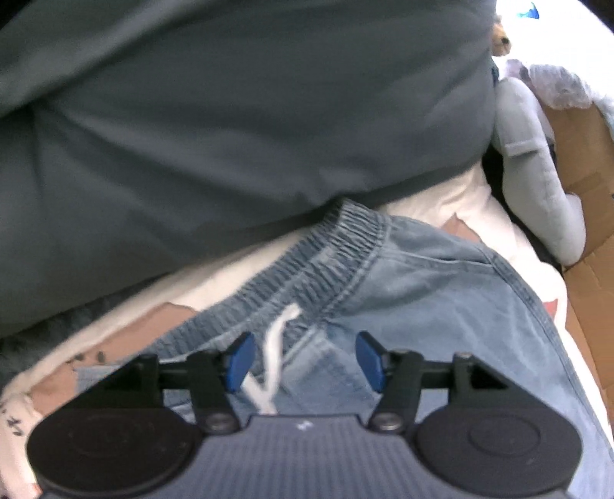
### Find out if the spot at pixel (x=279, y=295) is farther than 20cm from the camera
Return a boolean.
True

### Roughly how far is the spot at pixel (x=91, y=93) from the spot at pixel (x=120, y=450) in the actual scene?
The distance from the spot at pixel (x=91, y=93) to the spot at pixel (x=120, y=450) is 19.2cm.

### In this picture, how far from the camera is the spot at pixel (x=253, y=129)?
Looking through the camera, the spot at pixel (x=253, y=129) is about 19.3cm away.

